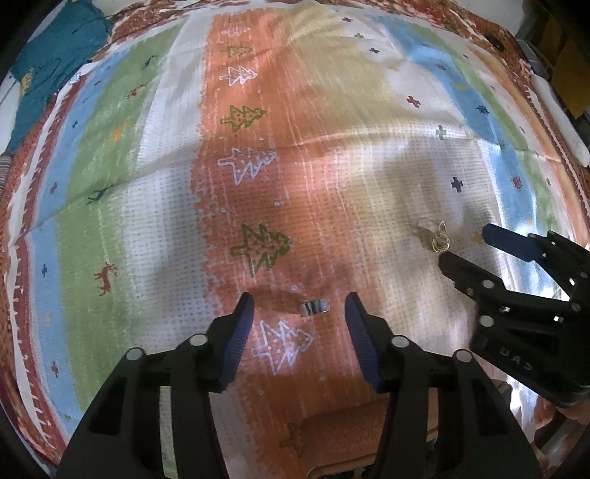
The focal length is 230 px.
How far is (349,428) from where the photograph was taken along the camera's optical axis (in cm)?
12.2

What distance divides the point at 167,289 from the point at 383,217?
6.68 inches

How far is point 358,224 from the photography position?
0.166 metres

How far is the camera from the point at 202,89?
0.615 ft

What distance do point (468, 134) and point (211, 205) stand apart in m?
0.278

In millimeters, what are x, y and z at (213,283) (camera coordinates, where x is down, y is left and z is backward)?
(27, 57, -143)

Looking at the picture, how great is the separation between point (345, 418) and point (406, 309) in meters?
0.095

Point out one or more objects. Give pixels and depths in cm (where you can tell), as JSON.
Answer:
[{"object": "striped cloth", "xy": [110, 206], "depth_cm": 13.9}, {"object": "teal garment", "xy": [48, 70]}, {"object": "small silver ring", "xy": [314, 306]}]

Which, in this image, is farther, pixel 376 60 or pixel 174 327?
pixel 376 60

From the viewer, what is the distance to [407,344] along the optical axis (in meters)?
0.074

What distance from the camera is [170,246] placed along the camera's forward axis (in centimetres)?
14.5

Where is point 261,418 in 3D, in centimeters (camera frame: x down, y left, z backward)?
(12.3, 2.6, -12.1)

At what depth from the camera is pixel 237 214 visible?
15.8 cm

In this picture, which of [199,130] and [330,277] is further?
[199,130]

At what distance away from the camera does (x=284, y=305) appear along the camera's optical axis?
147 millimetres

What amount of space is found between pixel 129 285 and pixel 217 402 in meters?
0.108

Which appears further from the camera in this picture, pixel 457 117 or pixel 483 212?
pixel 457 117

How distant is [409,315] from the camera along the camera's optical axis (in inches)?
5.96
